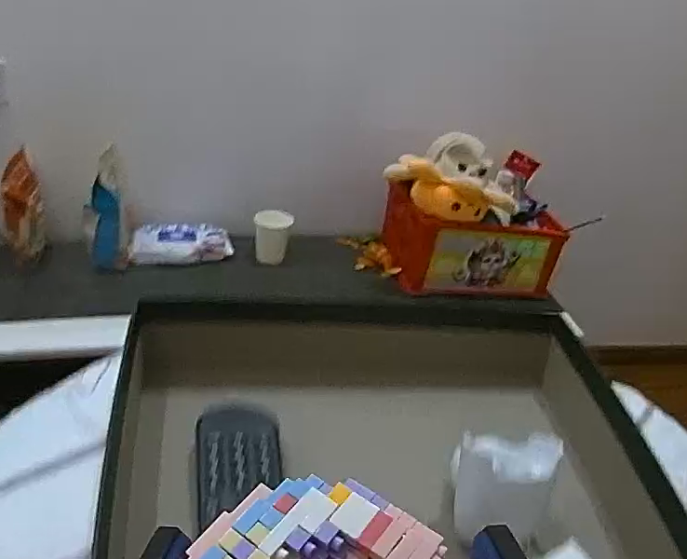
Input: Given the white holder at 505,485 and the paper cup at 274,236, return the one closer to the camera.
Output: The white holder.
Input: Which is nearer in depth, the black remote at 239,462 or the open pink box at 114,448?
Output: The open pink box.
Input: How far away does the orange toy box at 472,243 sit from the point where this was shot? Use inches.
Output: 41.8 inches.
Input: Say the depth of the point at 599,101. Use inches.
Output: 48.4 inches.
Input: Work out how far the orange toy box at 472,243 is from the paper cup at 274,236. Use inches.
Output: 14.6 inches.
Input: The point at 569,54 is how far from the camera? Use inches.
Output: 45.5 inches.
